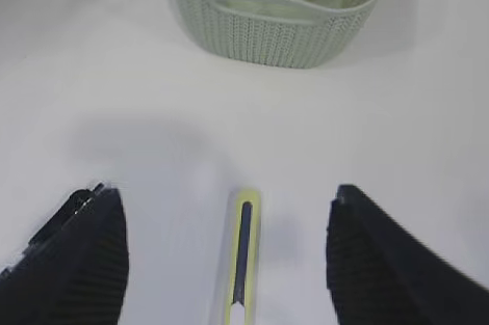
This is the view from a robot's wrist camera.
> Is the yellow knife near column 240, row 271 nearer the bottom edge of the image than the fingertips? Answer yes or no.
Yes.
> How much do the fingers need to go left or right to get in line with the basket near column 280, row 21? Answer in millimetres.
Roughly 41 mm to the right.
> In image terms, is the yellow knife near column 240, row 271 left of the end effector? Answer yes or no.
no
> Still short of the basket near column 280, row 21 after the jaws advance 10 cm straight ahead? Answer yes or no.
yes
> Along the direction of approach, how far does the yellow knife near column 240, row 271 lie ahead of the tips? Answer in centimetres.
Around 14.4 cm forward.
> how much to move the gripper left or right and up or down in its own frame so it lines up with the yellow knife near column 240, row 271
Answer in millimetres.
You'd move 12 mm to the right and 159 mm down.
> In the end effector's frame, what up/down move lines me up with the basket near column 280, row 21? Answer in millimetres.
In the tool frame, the vertical correction needed to align with the basket near column 280, row 21 is 22 mm down.
